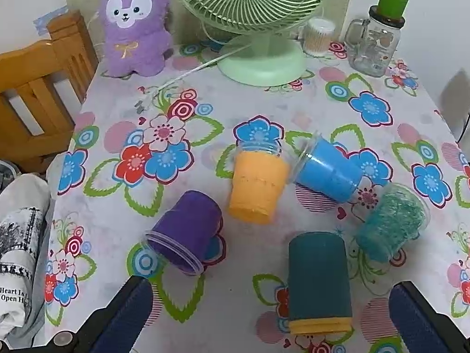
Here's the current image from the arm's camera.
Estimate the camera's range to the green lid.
0.387 m
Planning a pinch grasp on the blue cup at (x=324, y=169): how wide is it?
0.080 m
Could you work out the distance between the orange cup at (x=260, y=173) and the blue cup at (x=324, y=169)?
0.079 m
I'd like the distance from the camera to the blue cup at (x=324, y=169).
0.337 m
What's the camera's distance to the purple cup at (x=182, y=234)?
0.276 m
